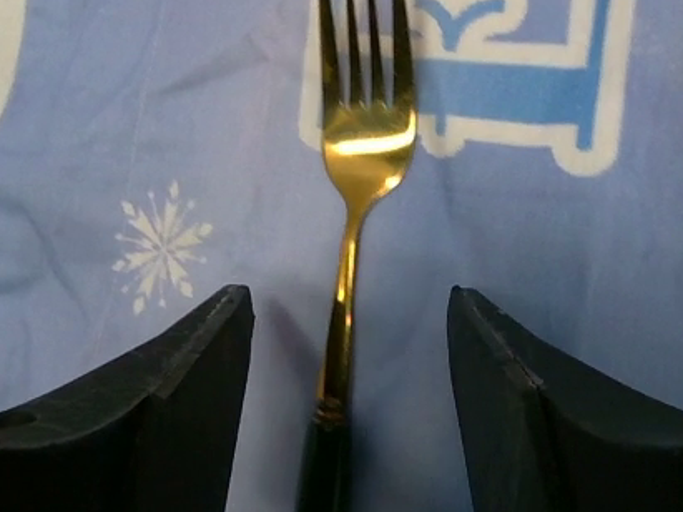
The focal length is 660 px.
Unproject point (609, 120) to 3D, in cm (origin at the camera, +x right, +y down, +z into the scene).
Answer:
(5.7, -2.9, 13.8)

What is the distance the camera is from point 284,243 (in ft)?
0.538

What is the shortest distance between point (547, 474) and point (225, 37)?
0.464 feet

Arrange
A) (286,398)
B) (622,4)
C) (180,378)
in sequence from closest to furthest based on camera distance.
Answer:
1. (180,378)
2. (622,4)
3. (286,398)

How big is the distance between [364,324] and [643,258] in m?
0.063

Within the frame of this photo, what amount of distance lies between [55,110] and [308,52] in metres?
0.083

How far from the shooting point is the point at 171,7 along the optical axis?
0.180m

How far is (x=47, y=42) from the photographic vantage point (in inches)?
7.75

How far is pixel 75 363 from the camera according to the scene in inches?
7.27

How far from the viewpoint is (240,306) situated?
0.444 feet

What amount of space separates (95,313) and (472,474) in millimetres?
115

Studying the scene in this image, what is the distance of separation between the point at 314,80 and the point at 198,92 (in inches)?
1.35

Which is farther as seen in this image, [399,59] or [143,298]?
[143,298]

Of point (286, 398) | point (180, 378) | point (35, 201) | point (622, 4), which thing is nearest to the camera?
point (180, 378)

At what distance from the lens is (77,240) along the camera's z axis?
0.187 meters

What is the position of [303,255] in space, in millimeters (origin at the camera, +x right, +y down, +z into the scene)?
(-9, 0, 162)

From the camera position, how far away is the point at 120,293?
18.1 cm

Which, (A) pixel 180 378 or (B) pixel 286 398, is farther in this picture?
(B) pixel 286 398

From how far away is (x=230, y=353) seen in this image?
12.6cm

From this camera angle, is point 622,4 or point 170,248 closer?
point 622,4

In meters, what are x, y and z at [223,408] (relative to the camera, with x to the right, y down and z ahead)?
(-0.021, 0.027, 0.120)

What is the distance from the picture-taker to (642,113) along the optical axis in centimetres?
13.5
